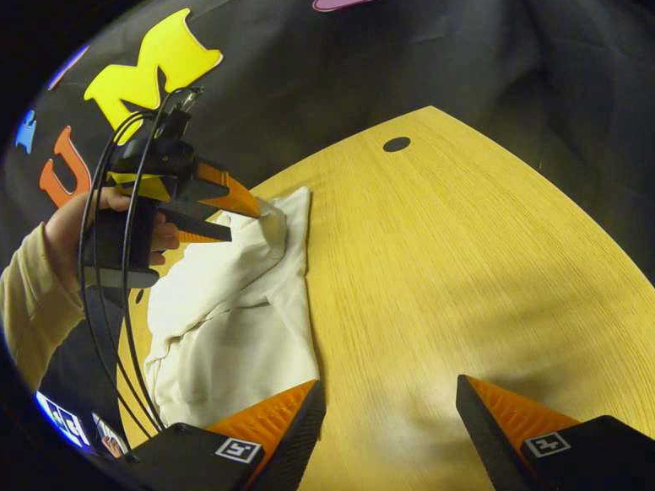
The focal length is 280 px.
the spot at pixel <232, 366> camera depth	31.4 centimetres
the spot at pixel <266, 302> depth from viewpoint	35.2 centimetres
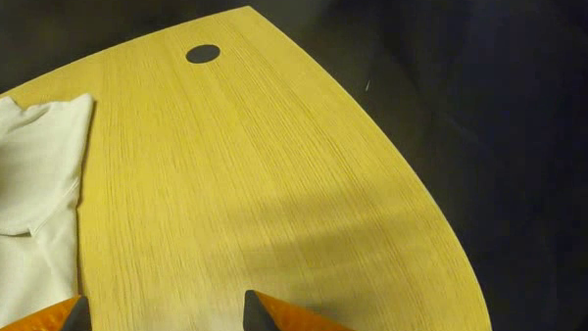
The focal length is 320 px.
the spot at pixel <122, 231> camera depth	26.6 centimetres
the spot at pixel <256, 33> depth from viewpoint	49.7 centimetres
